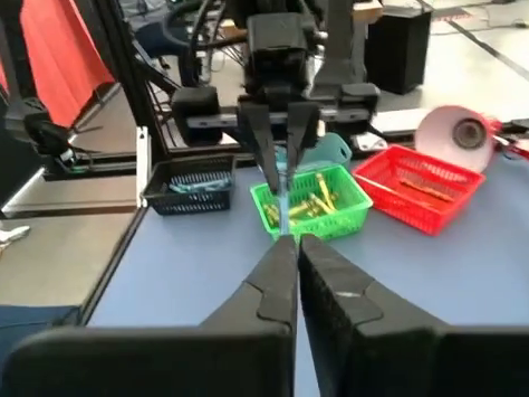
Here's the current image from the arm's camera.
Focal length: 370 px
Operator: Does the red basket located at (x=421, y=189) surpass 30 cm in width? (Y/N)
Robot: N.
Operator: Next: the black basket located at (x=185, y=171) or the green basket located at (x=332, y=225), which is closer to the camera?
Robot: The green basket.
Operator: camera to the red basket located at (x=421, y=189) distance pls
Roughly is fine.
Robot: 58 cm.
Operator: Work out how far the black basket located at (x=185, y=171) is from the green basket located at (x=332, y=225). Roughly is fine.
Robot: 32 cm.
